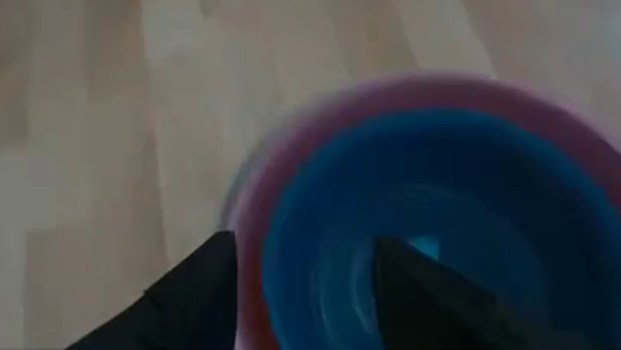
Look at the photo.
sensor-to-pixel (205, 299) distance (mm): 71
sensor-to-cyan-blue bowl at pixel (443, 244) distance (mm): 209
sensor-to-pixel (99, 78) distance (mm): 324
sensor-to-pixel (514, 88) distance (mm): 199
